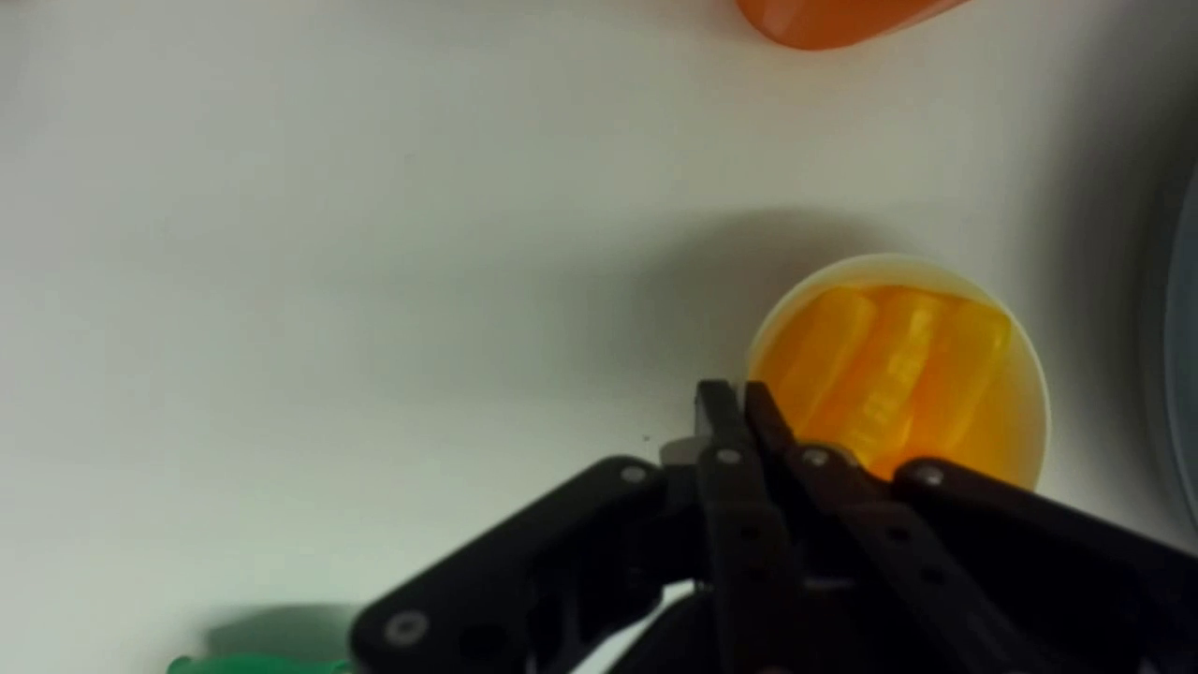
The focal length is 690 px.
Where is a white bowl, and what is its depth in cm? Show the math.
Pixel: (889, 269)
Edge pixels: (749, 355), (1043, 378)
Size in the image = √((1043 - 749)² + (378 - 355)²) = 295 px
Real size ≈ 7.2 cm
Distance from the camera = focal length · real size / size in the image = 690 · 7.2 / 295 = 16.8 cm
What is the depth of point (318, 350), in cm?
20.6
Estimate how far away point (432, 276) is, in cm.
20.1
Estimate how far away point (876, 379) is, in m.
0.17
